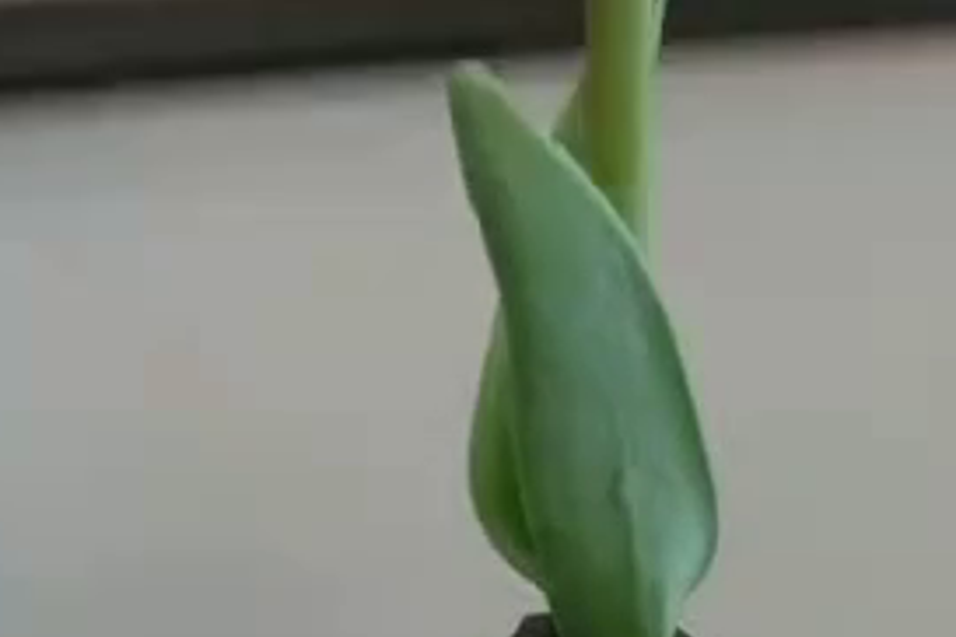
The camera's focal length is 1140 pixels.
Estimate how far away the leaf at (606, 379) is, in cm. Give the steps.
True span: about 1.4 cm
Opposite edges: (497, 410), (676, 361)
Span in the image = sqrt((676 - 497)^2 + (410 - 361)^2) = 186 px
Distance = focal length * true span / span in the image = 1140 * 1.4 / 186 = 8.6 cm
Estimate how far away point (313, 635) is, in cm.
24.1
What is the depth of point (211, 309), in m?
0.25
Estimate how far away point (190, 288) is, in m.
0.25
